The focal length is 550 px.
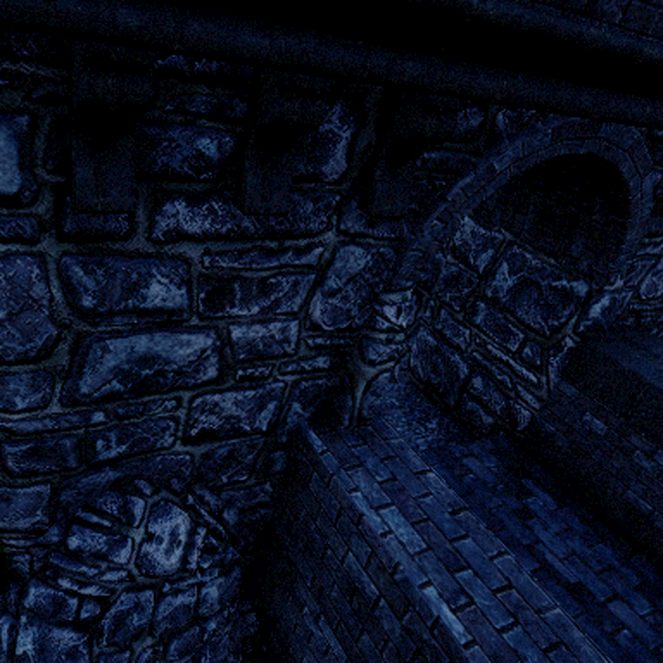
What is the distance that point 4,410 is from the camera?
3.46 metres

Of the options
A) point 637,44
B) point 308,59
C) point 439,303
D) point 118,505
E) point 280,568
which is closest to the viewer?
point 308,59

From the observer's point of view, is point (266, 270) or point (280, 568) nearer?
point (266, 270)

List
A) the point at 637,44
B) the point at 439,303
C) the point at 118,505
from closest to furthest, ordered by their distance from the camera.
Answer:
the point at 637,44, the point at 118,505, the point at 439,303

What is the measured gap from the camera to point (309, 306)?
443 cm

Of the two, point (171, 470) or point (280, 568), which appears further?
point (280, 568)

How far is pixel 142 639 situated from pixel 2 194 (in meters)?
3.89

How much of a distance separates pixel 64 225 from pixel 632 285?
21.0 feet

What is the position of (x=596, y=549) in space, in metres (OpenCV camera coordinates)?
(2.86, 2.41, 6.23)

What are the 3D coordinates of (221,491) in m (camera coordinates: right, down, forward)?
(-1.06, 1.53, 5.08)

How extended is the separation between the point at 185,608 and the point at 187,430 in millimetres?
1834

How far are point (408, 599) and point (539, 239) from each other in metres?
4.77

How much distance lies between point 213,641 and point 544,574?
351 cm

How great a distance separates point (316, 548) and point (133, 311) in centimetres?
284

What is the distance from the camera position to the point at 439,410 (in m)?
8.70

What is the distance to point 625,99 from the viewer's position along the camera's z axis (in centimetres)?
449

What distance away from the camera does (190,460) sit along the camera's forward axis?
4.63m

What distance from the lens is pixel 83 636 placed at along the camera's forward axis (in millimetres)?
4271

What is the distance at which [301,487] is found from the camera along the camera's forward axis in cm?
517

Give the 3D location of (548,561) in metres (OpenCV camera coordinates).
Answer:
(2.23, 2.43, 5.89)

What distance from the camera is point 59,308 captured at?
130 inches

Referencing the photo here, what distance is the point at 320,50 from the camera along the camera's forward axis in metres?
2.95

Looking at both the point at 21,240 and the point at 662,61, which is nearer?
the point at 21,240
